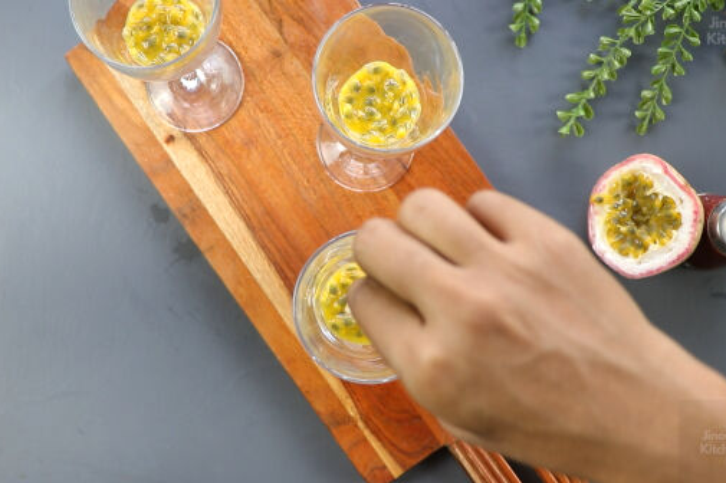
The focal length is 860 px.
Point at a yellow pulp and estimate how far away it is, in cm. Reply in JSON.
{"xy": [637, 214], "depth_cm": 47.4}
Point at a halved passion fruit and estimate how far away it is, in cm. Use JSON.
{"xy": [643, 217], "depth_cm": 47.2}
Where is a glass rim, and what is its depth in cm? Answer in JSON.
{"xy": [296, 316], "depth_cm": 43.9}
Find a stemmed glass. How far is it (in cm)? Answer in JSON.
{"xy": [315, 321], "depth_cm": 45.1}
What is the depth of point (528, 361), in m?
0.291
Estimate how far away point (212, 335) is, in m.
0.506
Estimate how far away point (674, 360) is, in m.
0.300
